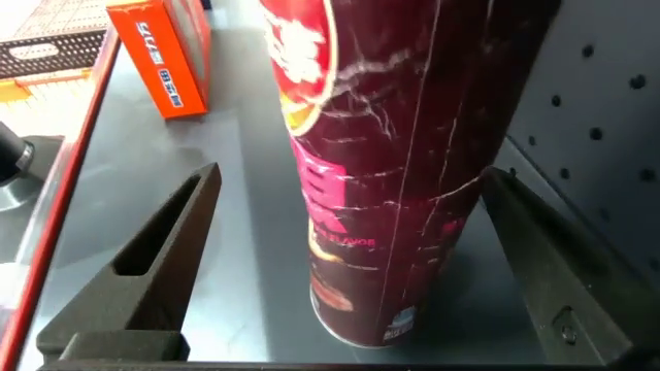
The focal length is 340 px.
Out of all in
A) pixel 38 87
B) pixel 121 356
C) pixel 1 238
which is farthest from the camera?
pixel 38 87

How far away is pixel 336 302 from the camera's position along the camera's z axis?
0.461ft

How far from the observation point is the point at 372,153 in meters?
0.076

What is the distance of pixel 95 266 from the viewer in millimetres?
221

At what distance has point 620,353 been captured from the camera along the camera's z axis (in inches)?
2.55

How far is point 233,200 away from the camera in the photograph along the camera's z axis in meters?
0.247

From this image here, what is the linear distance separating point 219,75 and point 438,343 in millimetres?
323

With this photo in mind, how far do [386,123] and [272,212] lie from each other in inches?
7.06

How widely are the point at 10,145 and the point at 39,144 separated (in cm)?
5.0

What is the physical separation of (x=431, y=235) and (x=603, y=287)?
42 mm

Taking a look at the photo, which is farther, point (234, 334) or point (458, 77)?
point (234, 334)

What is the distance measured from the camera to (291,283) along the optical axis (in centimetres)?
20.9

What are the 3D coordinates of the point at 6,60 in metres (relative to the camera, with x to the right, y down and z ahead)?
(-0.581, -0.228, 0.598)

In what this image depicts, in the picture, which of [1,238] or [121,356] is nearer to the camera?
[121,356]

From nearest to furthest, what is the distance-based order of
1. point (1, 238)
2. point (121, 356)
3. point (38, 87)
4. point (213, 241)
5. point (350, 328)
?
1. point (121, 356)
2. point (350, 328)
3. point (213, 241)
4. point (1, 238)
5. point (38, 87)

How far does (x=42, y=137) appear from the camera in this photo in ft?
1.565

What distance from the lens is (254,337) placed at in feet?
0.623

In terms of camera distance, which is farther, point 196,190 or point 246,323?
point 246,323

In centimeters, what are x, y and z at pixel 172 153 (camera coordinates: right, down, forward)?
(-13.2, -2.8, 28.3)

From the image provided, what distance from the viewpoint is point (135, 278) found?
77 mm

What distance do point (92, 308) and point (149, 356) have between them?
0.82 inches

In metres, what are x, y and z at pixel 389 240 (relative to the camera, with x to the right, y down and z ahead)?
(0.018, 0.016, 0.101)

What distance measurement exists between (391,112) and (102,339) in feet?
0.231
